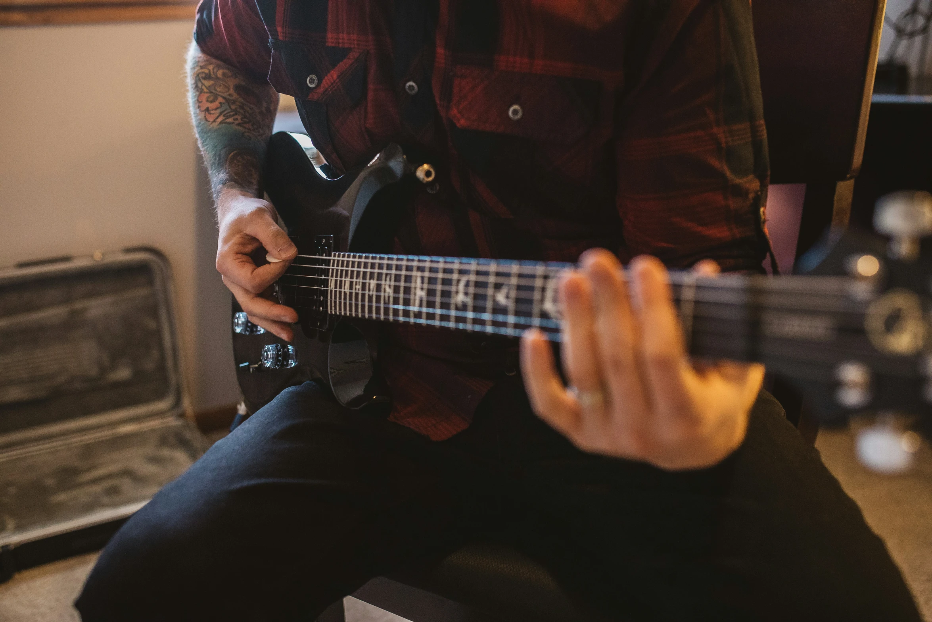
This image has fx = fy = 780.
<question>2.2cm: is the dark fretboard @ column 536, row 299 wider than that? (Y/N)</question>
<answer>Y</answer>
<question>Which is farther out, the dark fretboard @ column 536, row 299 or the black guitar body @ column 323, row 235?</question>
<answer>My answer is the black guitar body.</answer>
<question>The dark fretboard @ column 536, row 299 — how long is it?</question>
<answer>42.7cm, roughly.</answer>
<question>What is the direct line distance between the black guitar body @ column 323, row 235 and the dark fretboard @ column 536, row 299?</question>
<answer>Close to 36.2cm.</answer>
